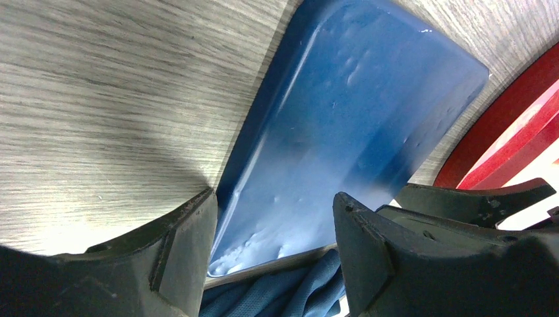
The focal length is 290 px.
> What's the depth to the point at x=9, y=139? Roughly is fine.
~85 millimetres
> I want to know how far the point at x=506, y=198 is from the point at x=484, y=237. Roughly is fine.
~86 millimetres
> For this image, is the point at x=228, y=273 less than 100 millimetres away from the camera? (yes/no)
no
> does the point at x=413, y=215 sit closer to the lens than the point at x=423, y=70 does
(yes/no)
no
